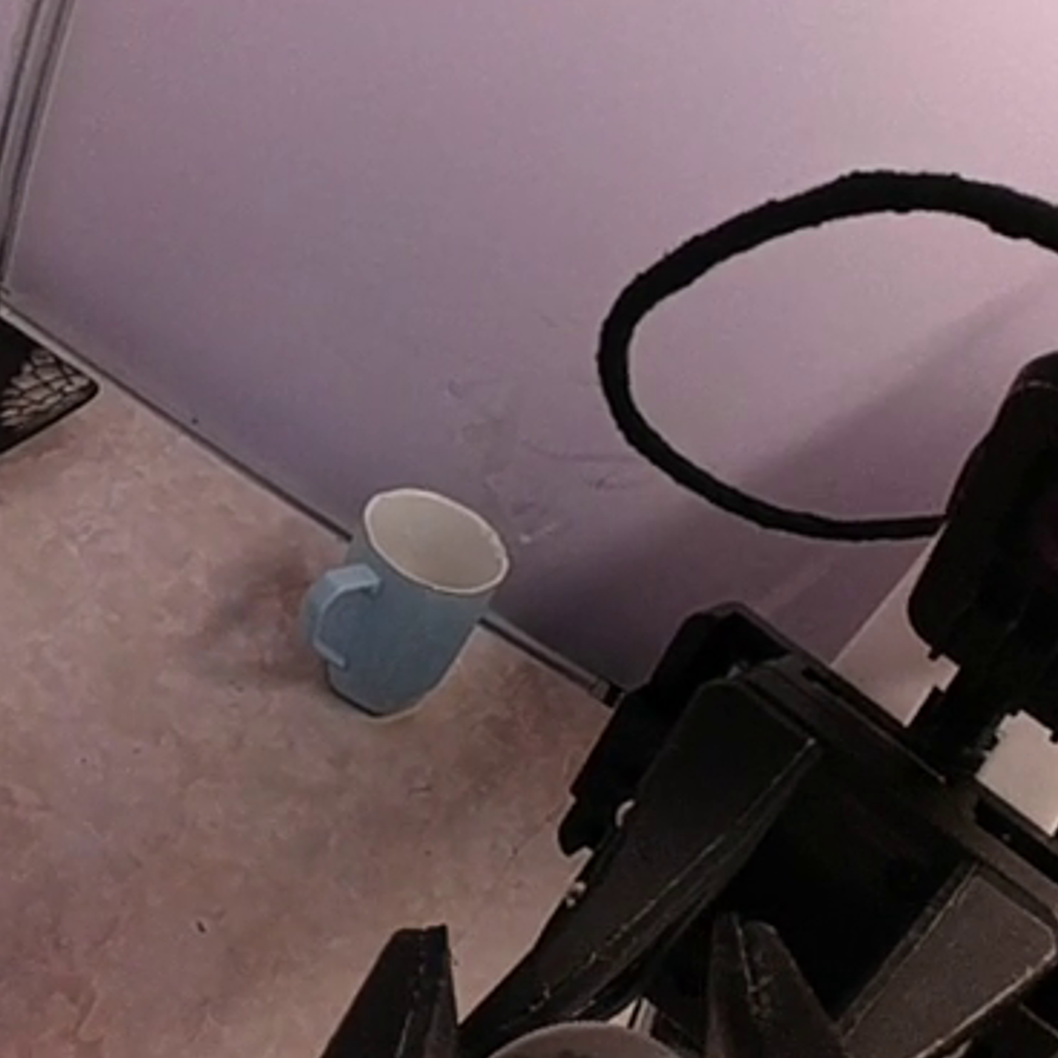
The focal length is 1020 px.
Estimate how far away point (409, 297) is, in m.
0.702
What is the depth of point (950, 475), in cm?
62.5
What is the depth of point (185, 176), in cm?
72.4
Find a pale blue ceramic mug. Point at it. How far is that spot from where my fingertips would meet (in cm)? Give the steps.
Where the fingertips would meet: at (579, 969), depth ≈ 9.4 cm
Pale blue ceramic mug: at (395, 610), depth ≈ 50.9 cm
Ahead = object depth - fingertip depth = 50.9 - 9.4 = 41.5 cm
Right of the fingertips ≈ -8.8 cm
Down from the fingertips ≈ 2.2 cm
Total distance = sqrt(ahead^2 + right^2 + down^2) = sqrt(41.5^2 + (-8.8)^2 + 2.2^2) = 42.5 cm
